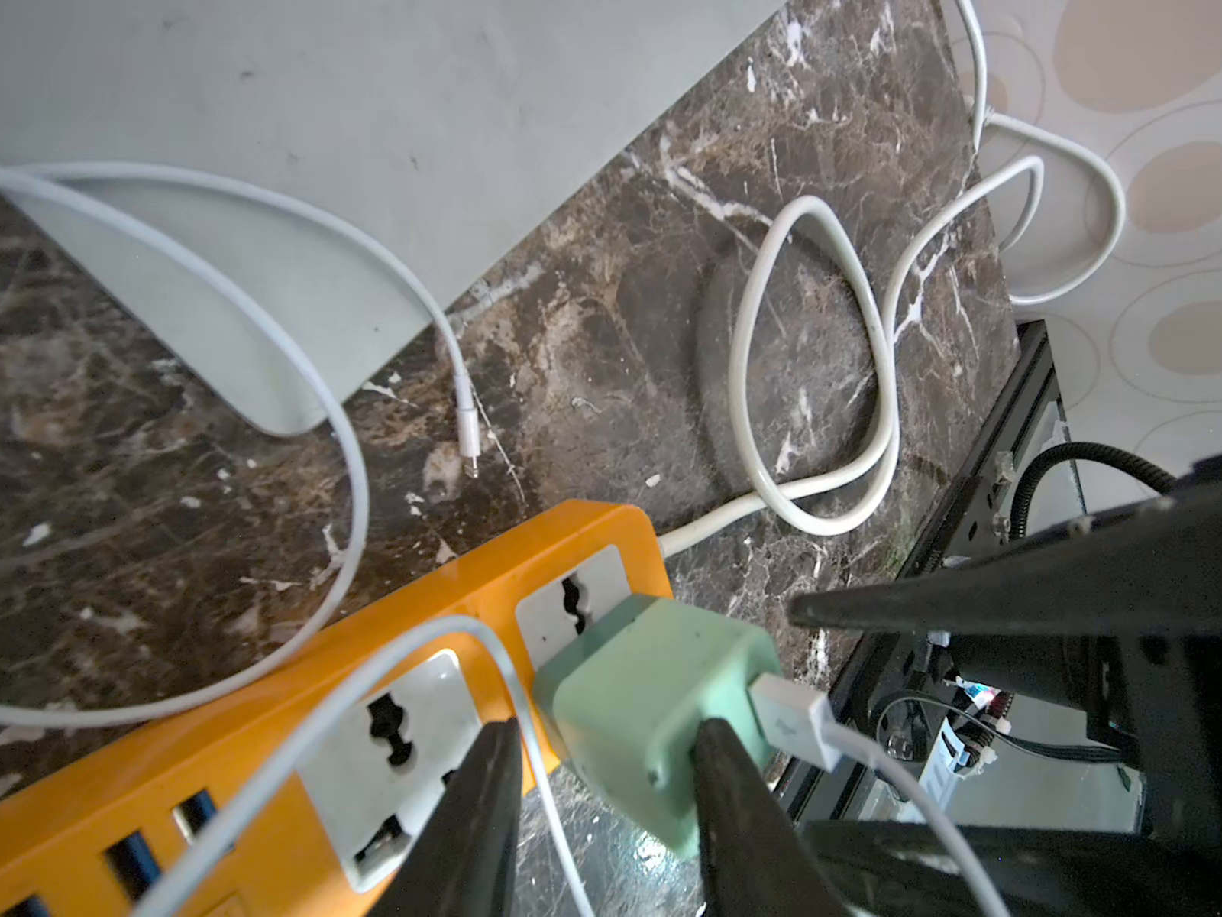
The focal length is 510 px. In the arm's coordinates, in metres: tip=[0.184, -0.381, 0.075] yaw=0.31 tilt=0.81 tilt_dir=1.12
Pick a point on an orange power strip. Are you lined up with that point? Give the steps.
Orange power strip: at (115, 785)
Going straight down, the gripper lands at: (602, 747)
Error right in the picture ≈ -0.072 m
Error up in the picture ≈ -0.001 m
Picture right, in the arm's axes = (cos(yaw), sin(yaw)) = (cos(0.31), sin(0.31)) = (0.952, 0.305)
Picture up, in the arm's axes = (-sin(yaw), cos(yaw)) = (-0.305, 0.952)
Move = error right · picture right + error up · picture up = -0.072 · (0.952, 0.305) + (-0.001) · (-0.305, 0.952) = (-0.068, -0.023) m
New position = tip + move = (0.184, -0.381) + (-0.068, -0.023) = (0.116, -0.404) m
Length of the move = √((-0.068)² + (-0.023)²) = 0.072 m
Lined up (within 0.02 m)? 0.072 ≥ 0.02, so no
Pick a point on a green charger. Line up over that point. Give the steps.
Green charger: at (647, 699)
Going straight down, the gripper lands at: (602, 747)
Error right in the picture ≈ 0.010 m
Error up in the picture ≈ 0.006 m
Picture right, in the arm's axes = (cos(yaw), sin(yaw)) = (cos(0.31), sin(0.31)) = (0.952, 0.305)
Picture up, in the arm's axes = (-sin(yaw), cos(yaw)) = (-0.305, 0.952)
Move = error right · picture right + error up · picture up = 0.010 · (0.952, 0.305) + 0.006 · (-0.305, 0.952) = (0.008, 0.009) m
New position = tip + move = (0.184, -0.381) + (0.008, 0.009) = (0.192, -0.372) m
Length of the move = √(0.008² + 0.009²) = 0.012 m
Lined up before the move (within 0.02 m)? 0.012 < 0.02, so yes
